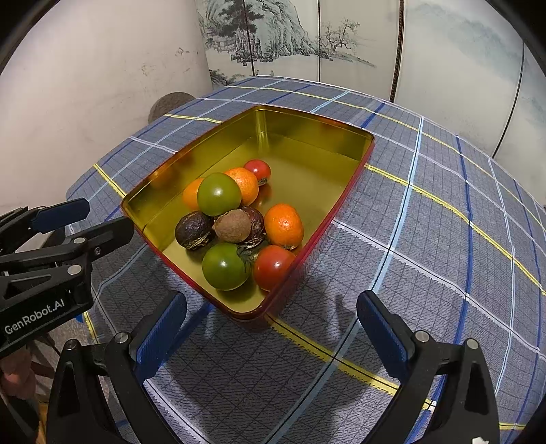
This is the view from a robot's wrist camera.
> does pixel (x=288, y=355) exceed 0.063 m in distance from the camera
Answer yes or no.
yes
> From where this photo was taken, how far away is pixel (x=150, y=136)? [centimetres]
36.5 cm
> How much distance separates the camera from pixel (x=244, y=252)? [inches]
6.1 in
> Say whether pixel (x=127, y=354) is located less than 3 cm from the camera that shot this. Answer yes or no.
no
